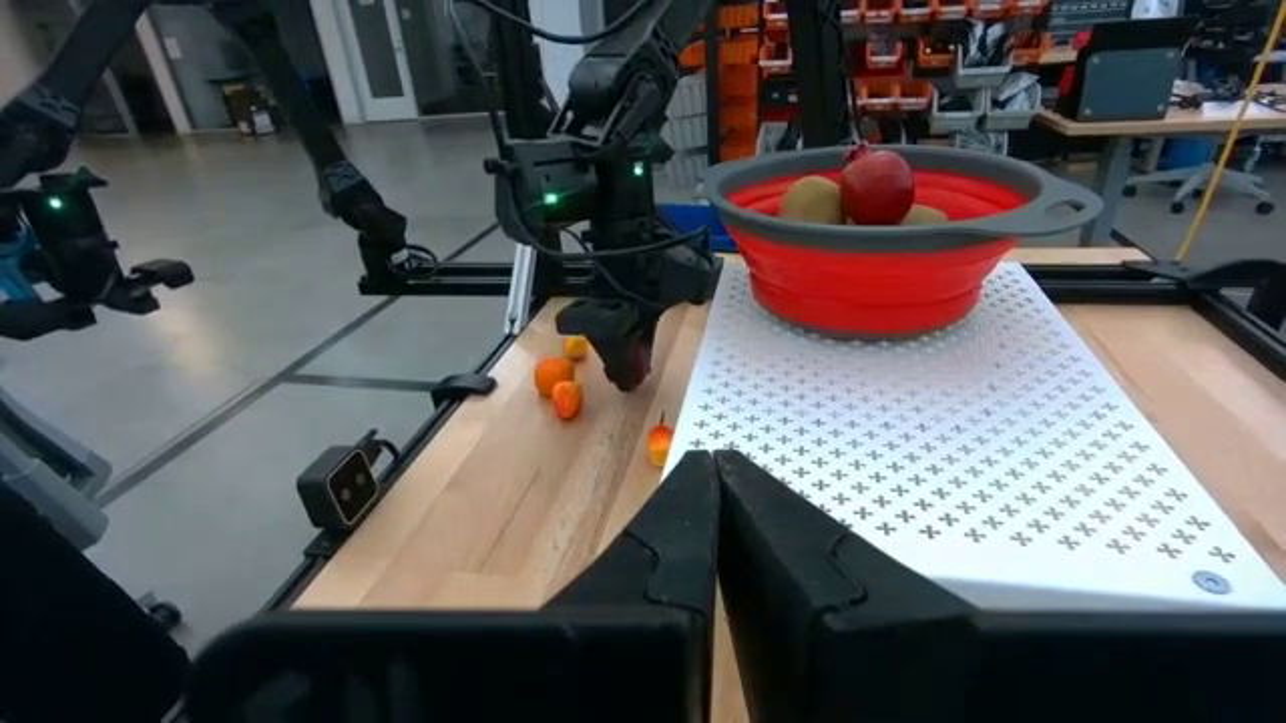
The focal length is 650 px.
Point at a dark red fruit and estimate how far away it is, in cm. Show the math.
Location: (877, 181)
Edge pixels: (840, 183), (913, 183)
Span in the image = 913 − 840 = 73 px
Actual span ≈ 4.2 cm
Depth = focal length × actual span / span in the image = 650 × 4.2 / 73 = 37.4 cm
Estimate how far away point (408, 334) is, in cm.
295.7
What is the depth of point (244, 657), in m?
0.03
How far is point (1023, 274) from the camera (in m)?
0.45
